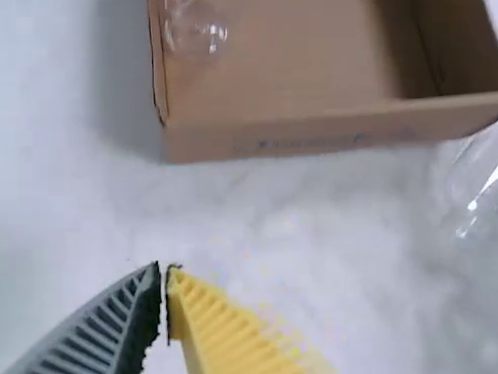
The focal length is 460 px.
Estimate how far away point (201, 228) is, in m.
0.267
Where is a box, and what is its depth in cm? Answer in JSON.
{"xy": [306, 134], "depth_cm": 25.0}
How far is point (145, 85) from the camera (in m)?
0.294
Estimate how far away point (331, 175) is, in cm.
27.1
